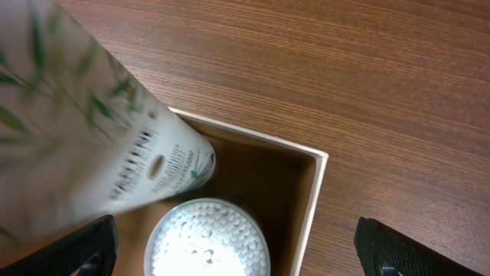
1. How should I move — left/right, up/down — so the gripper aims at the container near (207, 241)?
Left 2.3 cm, then down 5.5 cm
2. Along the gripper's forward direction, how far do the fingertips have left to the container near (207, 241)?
4.5 cm
